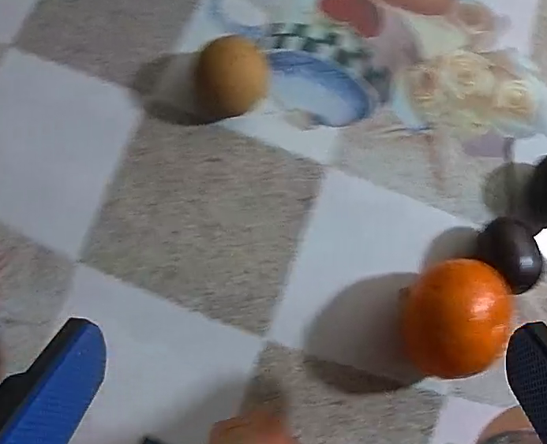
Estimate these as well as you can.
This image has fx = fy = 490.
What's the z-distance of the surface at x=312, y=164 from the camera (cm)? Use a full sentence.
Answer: The distance between the lens and the surface at x=312, y=164 is 16.5 cm.
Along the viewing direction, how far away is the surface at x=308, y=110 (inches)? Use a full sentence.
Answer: The depth of the surface at x=308, y=110 is 6.6 in.
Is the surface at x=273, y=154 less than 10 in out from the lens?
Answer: yes
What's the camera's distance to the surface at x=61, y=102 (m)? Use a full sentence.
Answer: The distance between the lens and the surface at x=61, y=102 is 0.161 m.
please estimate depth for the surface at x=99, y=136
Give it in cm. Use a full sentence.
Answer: The distance between the lens and the surface at x=99, y=136 is 16.1 cm.
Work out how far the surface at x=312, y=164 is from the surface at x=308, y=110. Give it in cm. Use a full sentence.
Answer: The distance from the surface at x=312, y=164 to the surface at x=308, y=110 is 2.0 cm.
